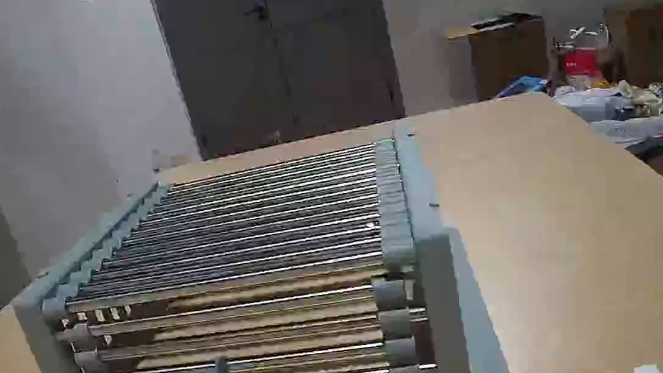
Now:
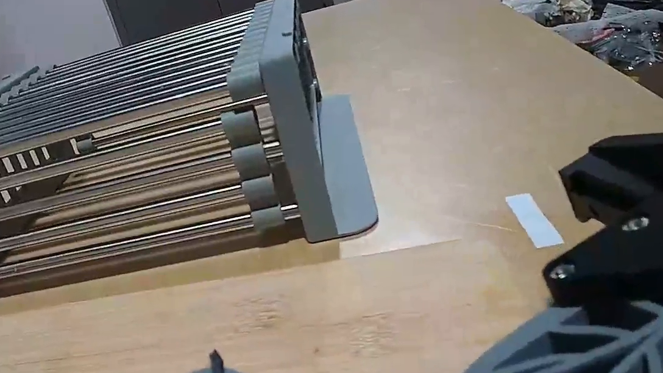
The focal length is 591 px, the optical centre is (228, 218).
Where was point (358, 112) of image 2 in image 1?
[471, 253]
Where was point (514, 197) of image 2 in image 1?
[641, 368]
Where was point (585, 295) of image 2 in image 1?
moved
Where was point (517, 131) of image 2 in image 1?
[633, 291]
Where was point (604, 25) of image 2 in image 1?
out of view
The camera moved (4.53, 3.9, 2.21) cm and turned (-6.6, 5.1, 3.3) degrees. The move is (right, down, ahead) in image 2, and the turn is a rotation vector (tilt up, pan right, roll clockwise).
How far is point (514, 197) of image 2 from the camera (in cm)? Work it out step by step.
Same point in image 1: (641, 368)
Lens distortion: too large to triangulate
Depth by eye ≈ 26.1 cm
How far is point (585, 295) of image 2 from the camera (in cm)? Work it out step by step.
Same point in image 1: it moved, so can't triangulate
Depth by eye ≈ 12.4 cm
